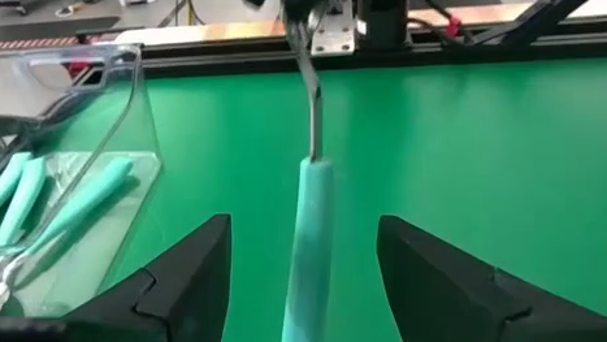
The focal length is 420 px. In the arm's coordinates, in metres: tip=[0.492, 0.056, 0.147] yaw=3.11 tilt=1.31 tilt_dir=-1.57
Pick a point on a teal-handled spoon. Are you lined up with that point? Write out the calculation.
Teal-handled spoon: pixel (306, 245)
Spot straight below the gripper: (306, 232)
Gap right in the image ~ -0.001 m
Gap up in the image ~ -0.005 m
Image right, in the arm's axes = (cos(yaw), sin(yaw)) = (cos(3.11), sin(3.11)) = (-1.000, 0.032)
Image up, in the arm's axes = (-sin(yaw), cos(yaw)) = (-0.032, -1.000)
Move = gap right * image right + gap up * image up = -0.001 * (-1.000, 0.032) + (-0.005) * (-0.032, -1.000) = (0.001, 0.005) m
Target = tip + move = (0.492, 0.056) + (0.001, 0.005) = (0.493, 0.061) m
Length of the move = sqrt(0.001**2 + 0.005**2) = 0.005 m
Lined up (within 0.02 m)? 0.005 < 0.02, so yes
